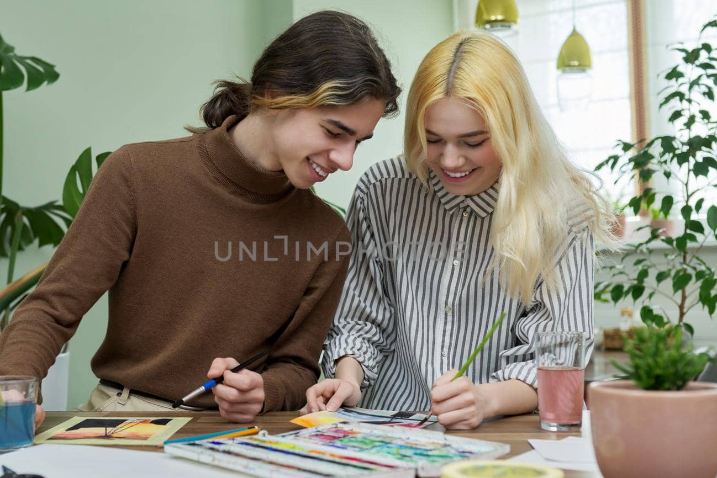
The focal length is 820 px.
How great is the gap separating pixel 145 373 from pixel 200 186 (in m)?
0.38

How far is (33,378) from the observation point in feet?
3.56

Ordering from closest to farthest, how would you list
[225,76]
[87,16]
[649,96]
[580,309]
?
[580,309], [87,16], [225,76], [649,96]

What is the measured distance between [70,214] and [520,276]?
5.06ft

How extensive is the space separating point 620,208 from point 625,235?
0.30m

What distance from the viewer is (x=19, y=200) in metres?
3.04

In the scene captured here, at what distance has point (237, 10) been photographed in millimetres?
4275

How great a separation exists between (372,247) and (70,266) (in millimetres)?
645

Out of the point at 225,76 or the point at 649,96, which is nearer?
the point at 225,76

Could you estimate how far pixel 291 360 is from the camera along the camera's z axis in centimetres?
164

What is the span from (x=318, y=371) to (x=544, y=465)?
0.80 meters

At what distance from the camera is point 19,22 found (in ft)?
10.0

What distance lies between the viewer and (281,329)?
1682 mm

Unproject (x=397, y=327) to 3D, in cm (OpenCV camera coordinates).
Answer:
(8, 19, 178)

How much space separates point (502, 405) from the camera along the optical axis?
1312 mm

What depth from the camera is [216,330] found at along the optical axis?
1571mm

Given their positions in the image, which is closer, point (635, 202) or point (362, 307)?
point (362, 307)

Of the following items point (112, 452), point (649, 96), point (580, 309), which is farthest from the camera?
point (649, 96)

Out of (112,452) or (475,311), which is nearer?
(112,452)

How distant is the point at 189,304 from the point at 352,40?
60 cm

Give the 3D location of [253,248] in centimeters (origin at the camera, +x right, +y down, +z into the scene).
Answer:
(-21, 2, 164)

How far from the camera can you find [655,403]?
0.74m

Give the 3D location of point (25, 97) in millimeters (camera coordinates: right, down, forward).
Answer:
(-1247, -530, 3047)
